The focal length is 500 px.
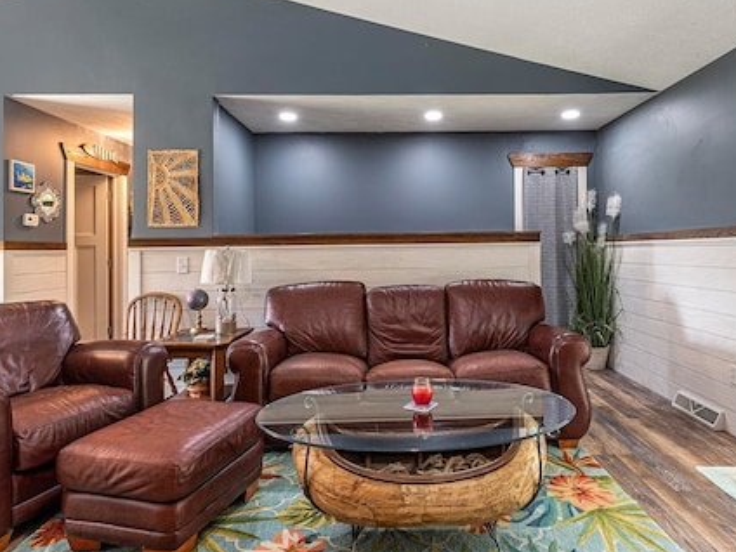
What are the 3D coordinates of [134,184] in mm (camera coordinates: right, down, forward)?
(-1775, -713, 3901)

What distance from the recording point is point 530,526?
209cm

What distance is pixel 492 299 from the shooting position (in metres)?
3.44

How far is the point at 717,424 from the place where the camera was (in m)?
3.05

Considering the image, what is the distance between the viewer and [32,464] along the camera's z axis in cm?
217

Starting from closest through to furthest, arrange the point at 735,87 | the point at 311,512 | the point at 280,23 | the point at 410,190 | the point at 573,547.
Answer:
1. the point at 573,547
2. the point at 311,512
3. the point at 735,87
4. the point at 280,23
5. the point at 410,190

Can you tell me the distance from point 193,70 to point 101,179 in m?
2.30

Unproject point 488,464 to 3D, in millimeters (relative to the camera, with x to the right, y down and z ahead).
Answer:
(452, 687, 1867)

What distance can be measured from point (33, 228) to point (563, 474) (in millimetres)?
4311

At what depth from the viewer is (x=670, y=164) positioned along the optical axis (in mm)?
3548

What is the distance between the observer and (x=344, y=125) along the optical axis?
4.70m

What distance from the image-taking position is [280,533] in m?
2.14

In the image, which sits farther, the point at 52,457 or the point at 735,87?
the point at 735,87

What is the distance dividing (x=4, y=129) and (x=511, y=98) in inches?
154

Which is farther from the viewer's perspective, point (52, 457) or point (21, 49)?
point (21, 49)

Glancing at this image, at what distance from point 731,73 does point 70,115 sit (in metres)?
5.09

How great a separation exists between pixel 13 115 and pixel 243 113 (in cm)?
171

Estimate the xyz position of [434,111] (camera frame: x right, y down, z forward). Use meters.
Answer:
(0.59, -1.44, 4.20)

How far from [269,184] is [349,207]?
0.84 meters

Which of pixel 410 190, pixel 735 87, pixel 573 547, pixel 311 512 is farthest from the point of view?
pixel 410 190

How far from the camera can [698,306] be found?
3293 millimetres

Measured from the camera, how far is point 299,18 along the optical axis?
373 cm

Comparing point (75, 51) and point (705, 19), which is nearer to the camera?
point (705, 19)
